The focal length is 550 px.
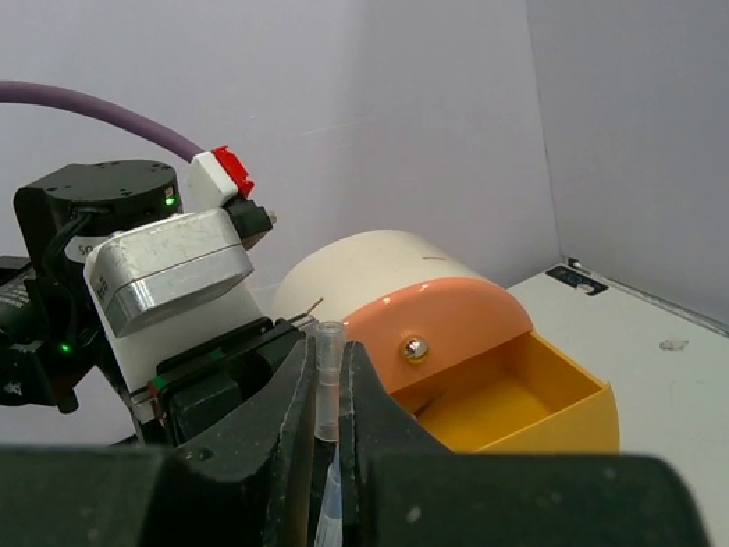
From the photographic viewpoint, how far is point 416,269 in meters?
0.455

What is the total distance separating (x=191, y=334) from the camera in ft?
0.661

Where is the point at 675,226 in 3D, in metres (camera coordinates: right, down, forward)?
(0.397, -0.060, 0.700)

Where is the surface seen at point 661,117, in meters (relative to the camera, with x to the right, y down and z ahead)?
(0.354, -0.185, 0.658)

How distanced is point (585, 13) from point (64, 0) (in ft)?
2.019

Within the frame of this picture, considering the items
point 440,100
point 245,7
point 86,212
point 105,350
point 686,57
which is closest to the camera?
point 86,212

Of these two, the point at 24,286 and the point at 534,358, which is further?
the point at 534,358

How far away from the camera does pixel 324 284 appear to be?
1.594 feet

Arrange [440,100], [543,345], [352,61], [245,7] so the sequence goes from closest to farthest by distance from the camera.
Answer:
1. [543,345]
2. [245,7]
3. [352,61]
4. [440,100]

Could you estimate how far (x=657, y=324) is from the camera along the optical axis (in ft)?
2.284

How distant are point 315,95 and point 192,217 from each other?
1.944 ft

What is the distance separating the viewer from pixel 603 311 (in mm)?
753

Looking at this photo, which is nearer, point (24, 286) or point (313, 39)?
point (24, 286)

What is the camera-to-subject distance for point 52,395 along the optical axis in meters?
0.265

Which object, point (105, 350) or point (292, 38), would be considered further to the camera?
point (292, 38)

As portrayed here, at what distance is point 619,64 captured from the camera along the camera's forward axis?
0.682 meters

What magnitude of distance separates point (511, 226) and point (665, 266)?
0.237 m

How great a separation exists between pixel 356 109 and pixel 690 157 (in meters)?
0.414

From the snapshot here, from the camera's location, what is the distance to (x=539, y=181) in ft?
2.894

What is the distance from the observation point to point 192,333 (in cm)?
20.1

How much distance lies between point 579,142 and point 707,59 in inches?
8.76

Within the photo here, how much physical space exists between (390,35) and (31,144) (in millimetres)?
462

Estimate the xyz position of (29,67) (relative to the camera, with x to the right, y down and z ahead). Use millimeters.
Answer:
(-372, -228, 602)
